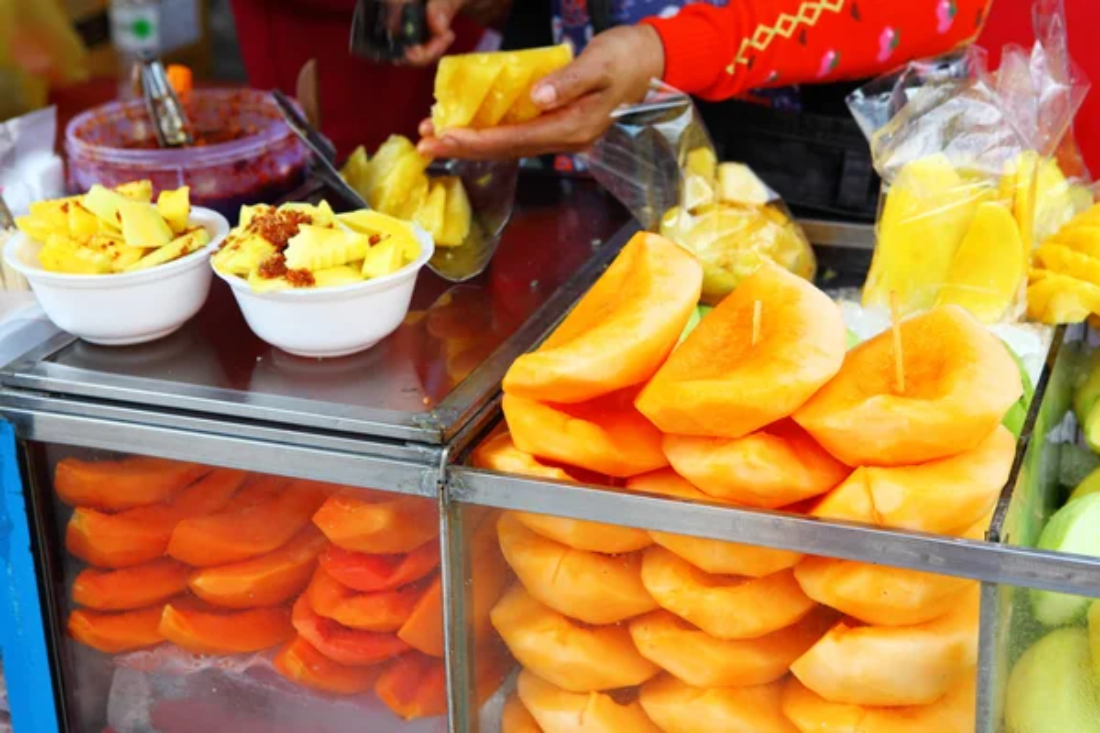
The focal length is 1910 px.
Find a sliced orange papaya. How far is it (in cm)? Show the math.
Position in the image: (928, 398)
Edge pixels: (811, 433), (1011, 356)
Size in pixels = √((1011 − 811)² + (433 − 356)²) = 214 px
Physical size ≈ 12.4 cm
Distance = focal length × physical size / size in pixels = 1910 × 12.4 / 214 = 110.7 cm
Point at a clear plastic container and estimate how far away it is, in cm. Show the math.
Position in the image: (208, 167)
Edge pixels: (65, 145), (307, 154)
Size in pixels = √((307 − 65)² + (154 − 145)²) = 242 px
Physical size ≈ 19.4 cm
Distance = focal length × physical size / size in pixels = 1910 × 19.4 / 242 = 153.1 cm
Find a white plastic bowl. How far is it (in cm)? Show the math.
Position in the image: (332, 310)
Edge pixels: (248, 325), (411, 295)
Size in pixels = √((411 − 248)² + (325 − 295)²) = 166 px
Physical size ≈ 10.7 cm
Distance = focal length × physical size / size in pixels = 1910 × 10.7 / 166 = 123.1 cm
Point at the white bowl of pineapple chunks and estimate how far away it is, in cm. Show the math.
Position in the image: (321, 275)
Edge pixels: (215, 272), (415, 279)
Size in pixels = √((415 − 215)² + (279 − 272)²) = 200 px
Physical size ≈ 12.9 cm
Distance = focal length × physical size / size in pixels = 1910 × 12.9 / 200 = 123.2 cm
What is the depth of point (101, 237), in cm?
125.8
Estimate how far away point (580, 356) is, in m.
1.143
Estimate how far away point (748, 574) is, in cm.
112.0
